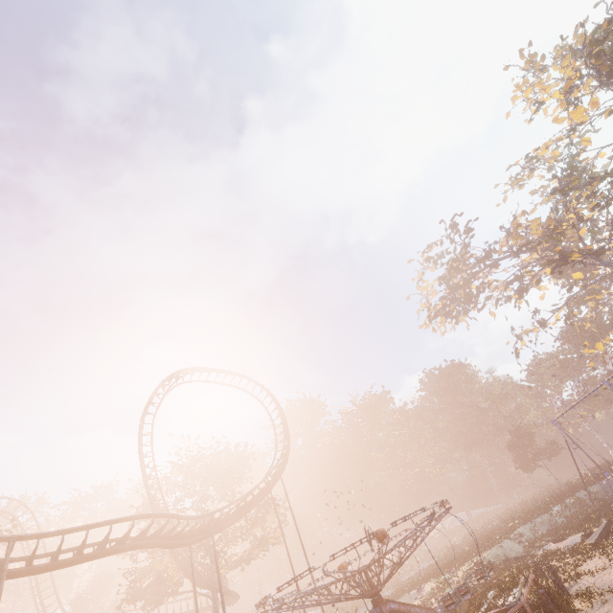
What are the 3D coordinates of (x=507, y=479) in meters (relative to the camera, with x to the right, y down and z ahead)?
(41.72, 35.94, 63.72)

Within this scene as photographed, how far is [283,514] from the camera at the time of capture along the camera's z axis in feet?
119

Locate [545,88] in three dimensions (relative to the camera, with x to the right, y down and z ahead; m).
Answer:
(26.61, -24.26, 34.12)

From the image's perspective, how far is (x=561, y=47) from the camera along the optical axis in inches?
1072

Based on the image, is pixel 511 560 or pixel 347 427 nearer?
pixel 511 560

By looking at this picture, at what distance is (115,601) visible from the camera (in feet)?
154

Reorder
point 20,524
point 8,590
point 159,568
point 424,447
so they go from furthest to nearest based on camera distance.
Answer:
point 424,447 → point 8,590 → point 20,524 → point 159,568

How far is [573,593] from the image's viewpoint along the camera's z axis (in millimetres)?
10492

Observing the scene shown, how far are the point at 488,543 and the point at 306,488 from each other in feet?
151

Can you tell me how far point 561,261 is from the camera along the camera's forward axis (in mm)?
26172

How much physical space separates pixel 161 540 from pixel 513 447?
4927 centimetres

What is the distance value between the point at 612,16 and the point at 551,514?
4625 cm

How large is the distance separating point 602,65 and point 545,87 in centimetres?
620

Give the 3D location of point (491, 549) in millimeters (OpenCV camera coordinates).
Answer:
(14512, 19013, 24000)

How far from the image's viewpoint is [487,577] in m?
11.7

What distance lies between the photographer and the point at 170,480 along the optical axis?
30203 mm

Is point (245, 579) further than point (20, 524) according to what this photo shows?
Yes

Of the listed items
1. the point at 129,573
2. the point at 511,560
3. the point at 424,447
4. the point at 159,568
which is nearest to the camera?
the point at 511,560

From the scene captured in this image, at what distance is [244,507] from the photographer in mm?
24031

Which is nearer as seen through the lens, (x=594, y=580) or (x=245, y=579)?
(x=594, y=580)

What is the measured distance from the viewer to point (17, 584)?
156ft

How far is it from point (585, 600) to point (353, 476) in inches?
2510

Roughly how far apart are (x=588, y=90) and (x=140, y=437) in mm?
61262
